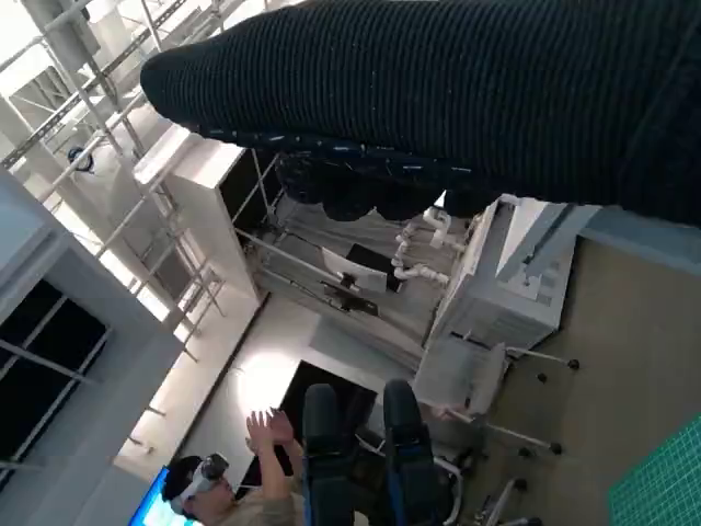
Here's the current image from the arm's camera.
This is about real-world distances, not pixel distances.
How far is it from the point at <302, 39> over to the point at <481, 115>? 1.3 inches
What depth would a depth sensor at the camera report for the point at <414, 41>? 2.7 inches
What's the z-distance of the point at <481, 115> from the camera? 2.6 inches
